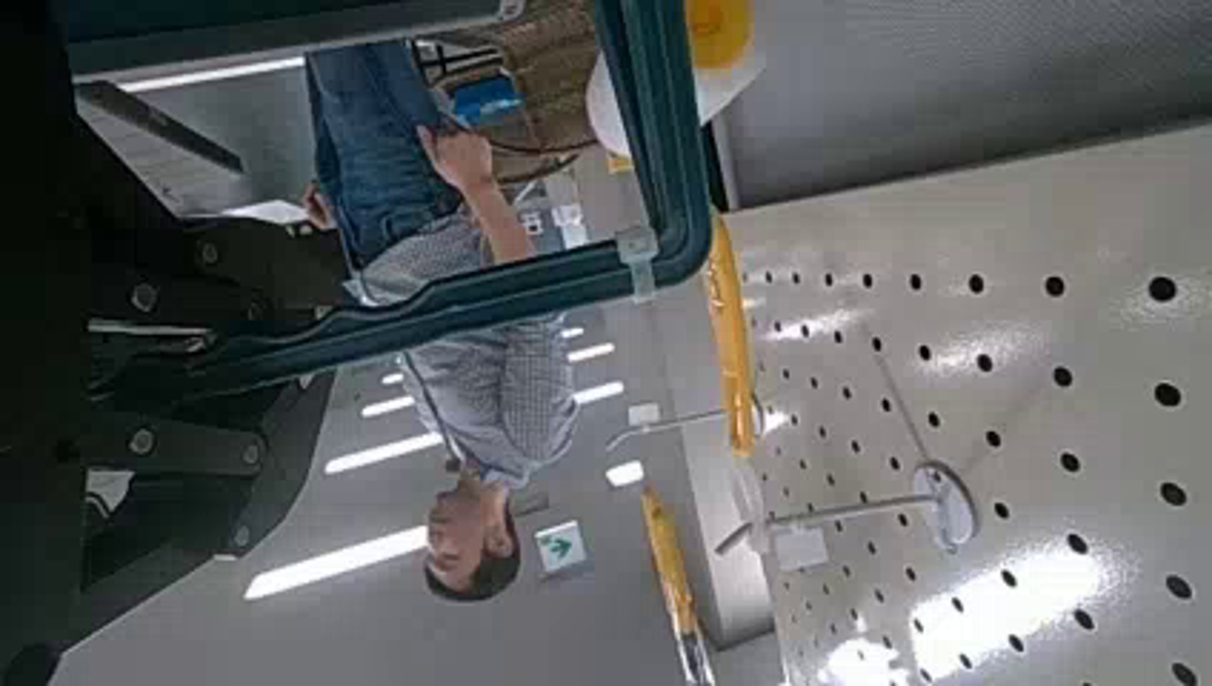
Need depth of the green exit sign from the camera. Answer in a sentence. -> The z-distance from the camera to the green exit sign is 332 centimetres.
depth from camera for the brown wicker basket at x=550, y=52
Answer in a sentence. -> The distance from the camera to the brown wicker basket at x=550, y=52 comes out to 183 centimetres.
